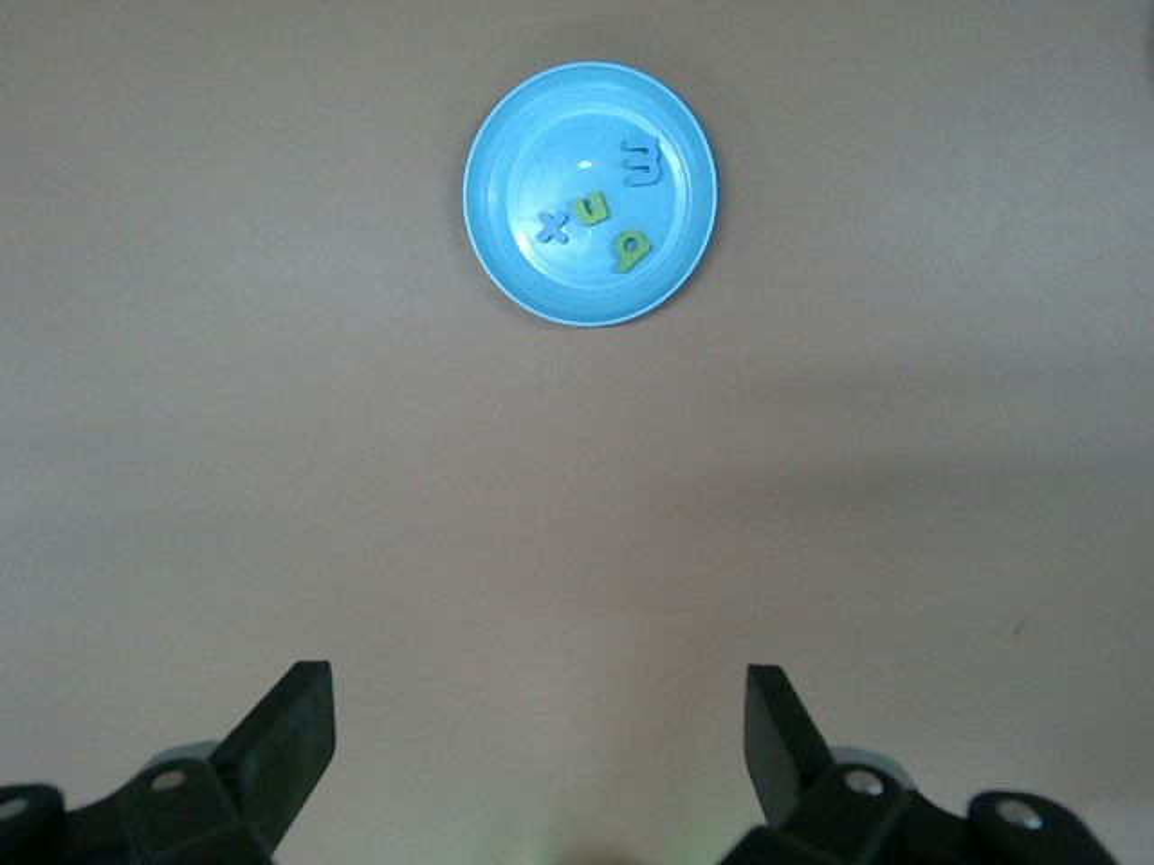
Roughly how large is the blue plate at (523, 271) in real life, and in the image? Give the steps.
Real size ≈ 19.9 cm
Edges: (590, 62), (590, 325)
Apparent size = 325 - 62 = 263 px
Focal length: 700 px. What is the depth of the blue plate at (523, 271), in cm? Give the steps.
Depth = focal length · real size / apparent size = 700 · 19.9 / 263 = 53.0 cm
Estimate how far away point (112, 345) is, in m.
0.617
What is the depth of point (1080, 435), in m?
0.580
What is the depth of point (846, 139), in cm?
54.9
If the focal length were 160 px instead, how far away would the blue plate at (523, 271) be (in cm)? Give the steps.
Depth = focal length · real size / apparent size = 160 · 19.9 / 263 = 12.1 cm
